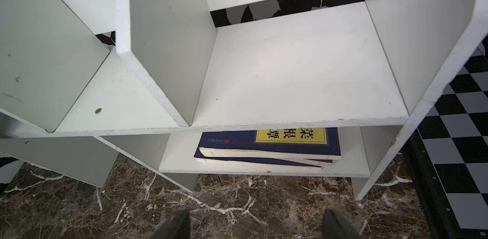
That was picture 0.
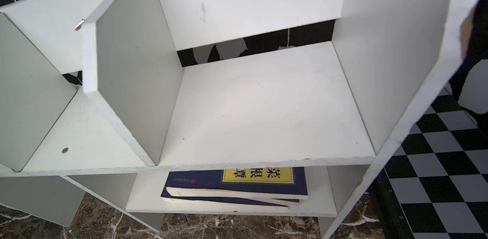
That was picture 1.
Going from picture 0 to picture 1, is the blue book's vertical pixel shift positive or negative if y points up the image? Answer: negative
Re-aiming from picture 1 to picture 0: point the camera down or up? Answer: down
